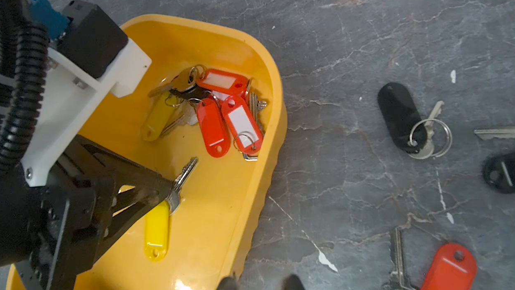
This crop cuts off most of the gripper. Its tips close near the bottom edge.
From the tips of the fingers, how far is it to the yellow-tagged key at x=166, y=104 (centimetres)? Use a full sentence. The distance from the fingertips to the yellow-tagged key at x=166, y=104 is 19.9cm.
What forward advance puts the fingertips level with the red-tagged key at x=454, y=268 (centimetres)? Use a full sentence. To be level with the red-tagged key at x=454, y=268, the gripper must still advance 5.5cm.
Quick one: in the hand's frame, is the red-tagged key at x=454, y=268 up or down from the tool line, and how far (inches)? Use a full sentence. The up/down move of the end effector in its own frame that lines it up with the red-tagged key at x=454, y=268 is 2.5in down.
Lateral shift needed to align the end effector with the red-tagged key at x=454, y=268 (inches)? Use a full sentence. To be in line with the red-tagged key at x=454, y=268, the fingertips should slide 4.7in right.
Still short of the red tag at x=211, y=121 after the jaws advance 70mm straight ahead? Yes.
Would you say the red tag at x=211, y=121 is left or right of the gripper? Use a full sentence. The lateral correction needed for the red tag at x=211, y=121 is to the left.
